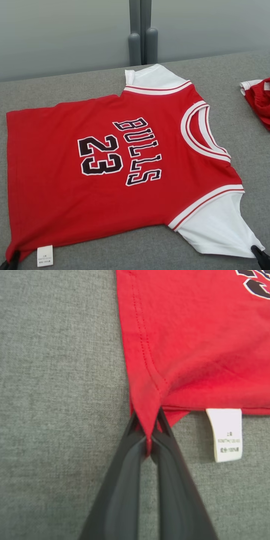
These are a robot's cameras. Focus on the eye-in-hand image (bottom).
Need the farther of the point at (269, 336) and the label @ (227, 435) from the camera.
1. the label @ (227, 435)
2. the point at (269, 336)
Answer:
2.
I want the one farther from the camera, the point at (21, 334) or the point at (13, 494).
1. the point at (21, 334)
2. the point at (13, 494)
Answer:
1.
Give the depth of the point at (3, 525) relative to the camera.
1. 7.2 cm
2. 12.5 cm
Answer:
1.
Which is farther away in this picture, the point at (118, 321) or the point at (15, 379)?
1. the point at (118, 321)
2. the point at (15, 379)
Answer:
1.
